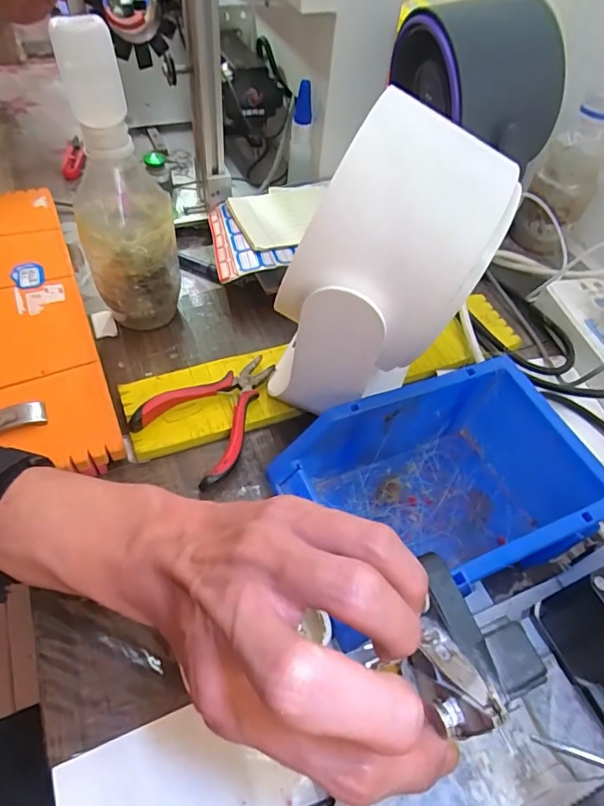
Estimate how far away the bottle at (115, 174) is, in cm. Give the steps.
Opposite edges: (98, 15), (143, 331)
True size ≈ 24.5 cm
Size in the image = √((143 − 98)² + (331 − 15)²) = 319 px
Focal length ≈ 490 px
Depth = focal length × true size ÷ size in the image = 490 × 24.5 ÷ 319 = 37.6 cm
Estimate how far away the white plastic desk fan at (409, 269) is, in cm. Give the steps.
Opposite edges: (463, 128), (308, 412)
True size ≈ 20.2 cm
Size in the image = √((463 − 308)² + (412 − 128)²) = 324 px
Depth = focal length × true size ÷ size in the image = 490 × 20.2 ÷ 324 = 30.5 cm
